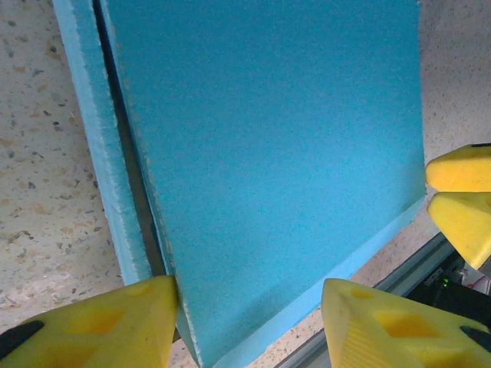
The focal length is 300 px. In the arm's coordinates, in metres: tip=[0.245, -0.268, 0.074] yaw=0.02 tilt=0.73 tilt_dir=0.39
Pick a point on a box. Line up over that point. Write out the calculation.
Box: pixel (268, 153)
Spot straight below the gripper: (228, 278)
Offset right in the picture ≈ 0.024 m
Offset up in the picture ≈ 0.041 m
Picture right, in the arm's axes = (cos(yaw), sin(yaw)) = (cos(0.02), sin(0.02)) = (1.000, 0.020)
Picture up, in the arm's axes = (-sin(yaw), cos(yaw)) = (-0.020, 1.000)
Move = offset right × picture right + offset up × picture up = 0.024 × (1.000, 0.020) + 0.041 × (-0.020, 1.000) = (0.023, 0.041) m
New position = tip + move = (0.245, -0.268) + (0.023, 0.041) = (0.268, -0.227) m
Length of the move = √(0.023² + 0.041²) = 0.047 m
Already lined up (within 0.02 m)? 0.047 ≥ 0.02, so no
